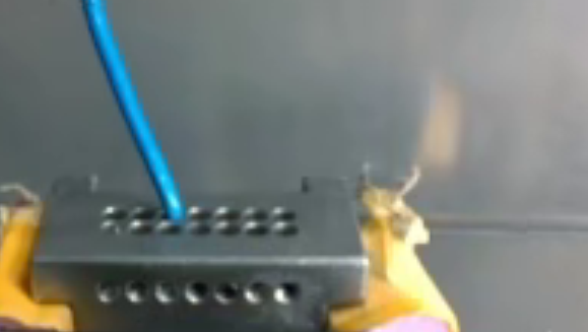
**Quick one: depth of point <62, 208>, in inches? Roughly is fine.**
5 inches

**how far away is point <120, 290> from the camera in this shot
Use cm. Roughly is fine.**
12 centimetres

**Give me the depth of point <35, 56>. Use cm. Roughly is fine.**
25 centimetres

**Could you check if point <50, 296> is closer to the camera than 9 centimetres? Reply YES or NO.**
NO

